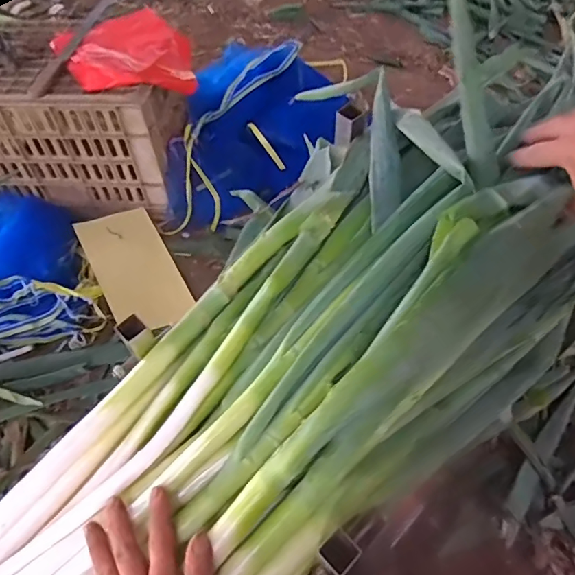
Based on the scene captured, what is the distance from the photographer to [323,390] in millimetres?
445

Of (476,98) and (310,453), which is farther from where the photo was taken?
(476,98)

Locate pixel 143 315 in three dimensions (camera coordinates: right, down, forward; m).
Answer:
(-0.285, 0.056, 0.944)

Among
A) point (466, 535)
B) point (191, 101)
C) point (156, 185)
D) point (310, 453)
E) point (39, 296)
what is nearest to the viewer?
point (310, 453)

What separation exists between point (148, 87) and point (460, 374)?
793 mm

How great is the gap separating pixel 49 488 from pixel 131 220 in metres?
0.710

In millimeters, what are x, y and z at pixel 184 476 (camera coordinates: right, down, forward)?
(-96, 177, 446)

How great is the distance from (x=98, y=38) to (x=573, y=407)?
1.182m

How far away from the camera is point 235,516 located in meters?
0.408

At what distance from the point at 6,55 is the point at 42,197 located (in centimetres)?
29.5

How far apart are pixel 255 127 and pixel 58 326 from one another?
588 millimetres

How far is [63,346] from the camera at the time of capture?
3.048 feet

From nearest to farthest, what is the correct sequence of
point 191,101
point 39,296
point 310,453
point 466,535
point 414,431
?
point 310,453 → point 414,431 → point 466,535 → point 39,296 → point 191,101

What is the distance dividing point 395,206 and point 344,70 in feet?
3.725

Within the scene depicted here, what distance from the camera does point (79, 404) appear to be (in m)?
0.870

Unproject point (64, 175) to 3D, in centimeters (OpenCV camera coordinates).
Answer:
(-48.9, -24.4, 105.4)

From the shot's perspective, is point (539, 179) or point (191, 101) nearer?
point (539, 179)

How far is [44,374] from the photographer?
2.861ft

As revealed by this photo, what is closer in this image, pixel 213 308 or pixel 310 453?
pixel 310 453

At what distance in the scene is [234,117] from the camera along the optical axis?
109.5cm

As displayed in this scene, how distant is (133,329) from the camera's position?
481mm

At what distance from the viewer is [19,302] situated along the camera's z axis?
91.8 centimetres

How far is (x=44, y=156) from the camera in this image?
1018 millimetres
